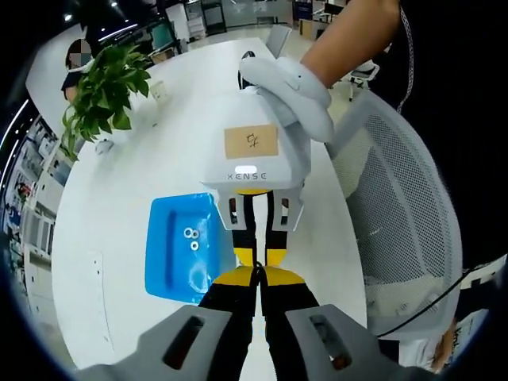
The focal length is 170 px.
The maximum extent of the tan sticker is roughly 25 mm.
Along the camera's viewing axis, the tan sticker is 74 mm out.
